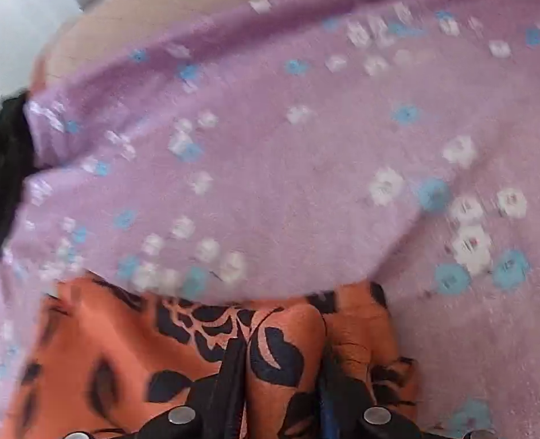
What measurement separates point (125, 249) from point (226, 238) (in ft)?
0.36

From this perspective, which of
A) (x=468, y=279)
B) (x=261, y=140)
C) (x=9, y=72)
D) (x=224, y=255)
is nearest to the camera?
(x=468, y=279)

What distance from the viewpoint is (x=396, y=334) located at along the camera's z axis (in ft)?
0.50

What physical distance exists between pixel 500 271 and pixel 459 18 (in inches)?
12.03

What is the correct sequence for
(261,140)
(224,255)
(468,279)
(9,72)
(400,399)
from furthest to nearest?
(9,72) > (261,140) > (224,255) > (468,279) > (400,399)

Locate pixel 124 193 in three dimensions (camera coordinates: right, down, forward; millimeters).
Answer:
(-154, -30, 350)

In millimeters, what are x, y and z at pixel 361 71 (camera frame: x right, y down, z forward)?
(85, -141, 304)

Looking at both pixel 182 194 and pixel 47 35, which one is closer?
pixel 182 194

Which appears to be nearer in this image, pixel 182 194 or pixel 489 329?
pixel 489 329

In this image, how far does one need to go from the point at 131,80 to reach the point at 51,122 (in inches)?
6.70

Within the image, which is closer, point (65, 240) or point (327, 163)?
point (327, 163)

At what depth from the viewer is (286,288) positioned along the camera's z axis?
0.655 ft

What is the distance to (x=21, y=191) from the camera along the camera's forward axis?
1.658ft

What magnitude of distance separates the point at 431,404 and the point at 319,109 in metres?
0.24

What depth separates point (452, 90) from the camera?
0.24 meters

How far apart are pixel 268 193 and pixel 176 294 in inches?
3.80

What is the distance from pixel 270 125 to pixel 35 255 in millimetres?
340

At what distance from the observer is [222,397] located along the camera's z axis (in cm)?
7.5

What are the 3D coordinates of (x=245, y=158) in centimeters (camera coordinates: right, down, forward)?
(-2.0, -5.1, 29.3)

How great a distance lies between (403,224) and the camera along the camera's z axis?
0.614 ft

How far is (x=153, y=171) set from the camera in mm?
346

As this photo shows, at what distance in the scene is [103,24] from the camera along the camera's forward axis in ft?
1.40

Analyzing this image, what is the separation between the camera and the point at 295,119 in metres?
0.30
